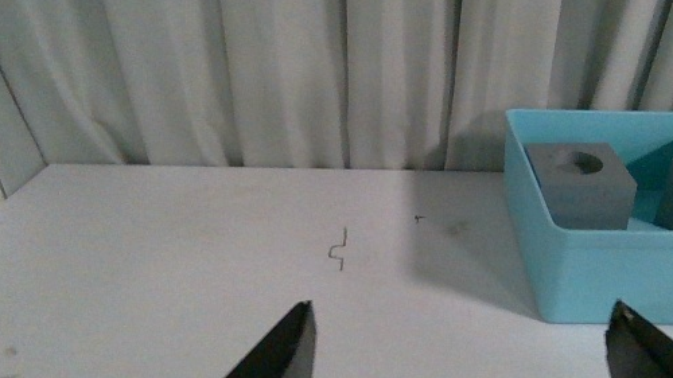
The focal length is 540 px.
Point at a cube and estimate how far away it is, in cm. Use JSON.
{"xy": [587, 186], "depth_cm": 49.0}
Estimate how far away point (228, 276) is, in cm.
50.7
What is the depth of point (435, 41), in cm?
57.7
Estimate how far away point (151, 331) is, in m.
0.45
